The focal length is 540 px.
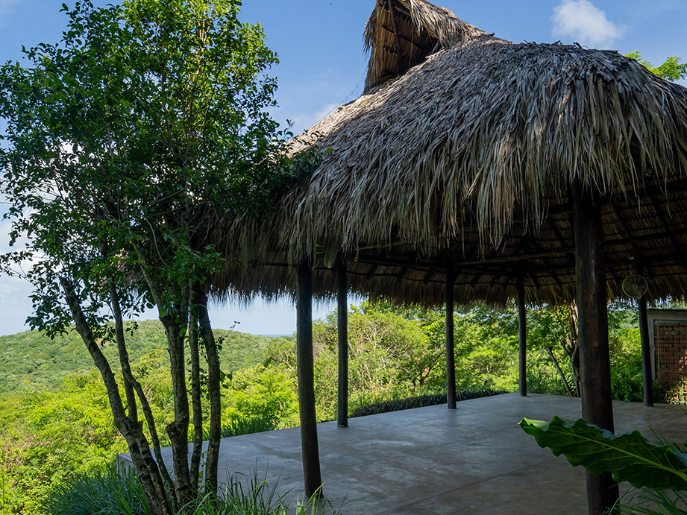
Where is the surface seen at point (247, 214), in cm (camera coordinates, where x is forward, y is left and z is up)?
(417, 67, 30)

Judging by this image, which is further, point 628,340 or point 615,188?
point 628,340

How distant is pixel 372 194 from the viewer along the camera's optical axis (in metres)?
3.65

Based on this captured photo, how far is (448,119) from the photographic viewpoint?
3.45 meters

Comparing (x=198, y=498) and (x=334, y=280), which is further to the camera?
(x=334, y=280)

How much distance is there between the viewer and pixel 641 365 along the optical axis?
9.49 meters

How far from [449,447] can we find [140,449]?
10.7 feet

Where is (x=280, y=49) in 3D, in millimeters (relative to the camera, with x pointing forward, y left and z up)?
(4025, 401, 1420)

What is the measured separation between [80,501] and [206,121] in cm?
280

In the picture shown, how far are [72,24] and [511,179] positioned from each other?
8.88ft

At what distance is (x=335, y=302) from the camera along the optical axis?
8397mm

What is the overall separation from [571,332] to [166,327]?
26.1 feet

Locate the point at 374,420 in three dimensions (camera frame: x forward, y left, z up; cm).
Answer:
(738, -46, -230)

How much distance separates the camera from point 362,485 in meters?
4.21

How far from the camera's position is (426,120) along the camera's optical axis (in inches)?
149

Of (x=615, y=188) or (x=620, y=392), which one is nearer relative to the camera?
(x=615, y=188)

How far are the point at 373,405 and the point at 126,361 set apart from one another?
19.4 feet

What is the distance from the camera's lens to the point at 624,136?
2513 millimetres

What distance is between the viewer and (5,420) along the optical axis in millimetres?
14181

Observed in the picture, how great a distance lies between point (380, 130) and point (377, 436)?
3.66 m

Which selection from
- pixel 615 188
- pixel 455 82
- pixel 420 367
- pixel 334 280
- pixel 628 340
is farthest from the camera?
pixel 420 367

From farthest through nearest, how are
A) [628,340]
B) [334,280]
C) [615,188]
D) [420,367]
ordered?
[420,367]
[628,340]
[334,280]
[615,188]

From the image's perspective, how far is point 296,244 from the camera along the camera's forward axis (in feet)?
13.4
